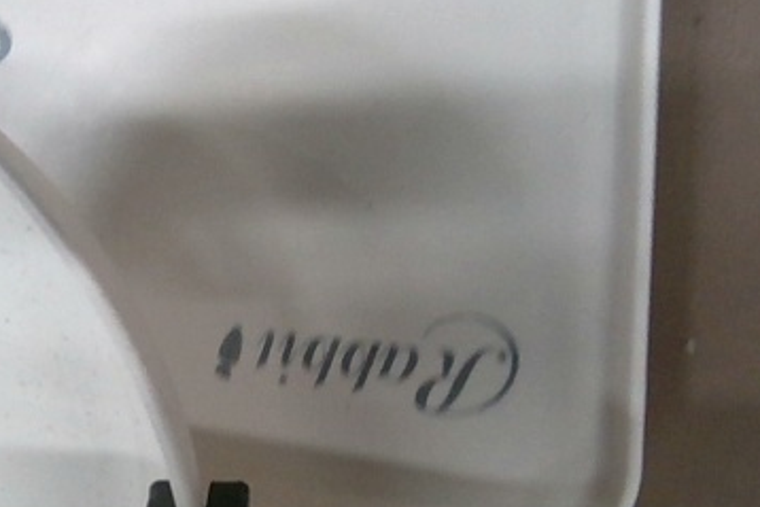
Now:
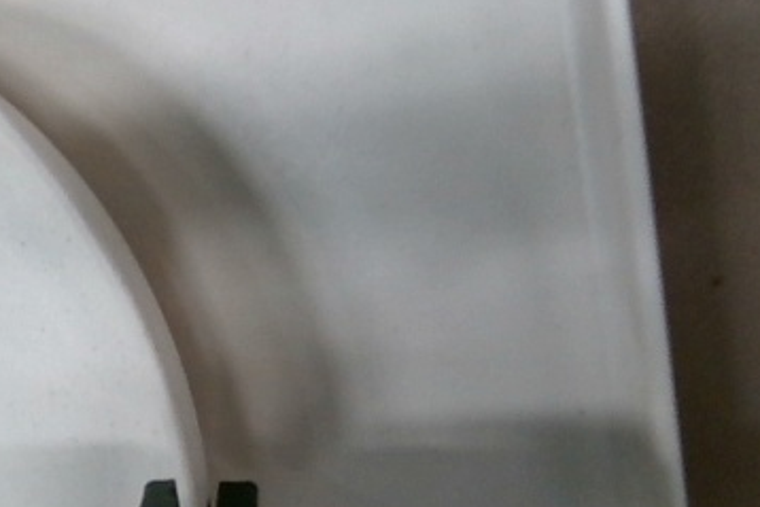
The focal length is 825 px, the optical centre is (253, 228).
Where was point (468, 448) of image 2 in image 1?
[495, 145]
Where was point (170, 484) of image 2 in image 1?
on the gripper
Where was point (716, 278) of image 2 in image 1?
[691, 18]
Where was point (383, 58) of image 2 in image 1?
out of view
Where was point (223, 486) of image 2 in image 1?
on the gripper
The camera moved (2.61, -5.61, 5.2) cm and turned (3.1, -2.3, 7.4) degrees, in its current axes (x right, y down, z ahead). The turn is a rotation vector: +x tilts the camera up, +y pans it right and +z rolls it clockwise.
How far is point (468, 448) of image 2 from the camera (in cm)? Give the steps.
In image 1: (495, 145)
Lens distortion: small
Without the rotation = (495, 145) rotated by (-3.1, 2.3, -7.4) degrees = (520, 156)
Shift in y = 156 - 448 = -292 px
Pixels from centre = 156 - 228 = -72 px
Depth = (focal length * move down - pixels from centre * move ahead) / shift = (825 * (-5.61) - (-72) * 5.2) / (-292) = (-4628.25 - (-374.4)) / (-292) = -4253.85 / (-292) = 14.6 cm
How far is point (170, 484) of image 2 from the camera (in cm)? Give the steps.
In image 1: it moves with the camera, so can't triangulate
Depth by eye: about 15.6 cm
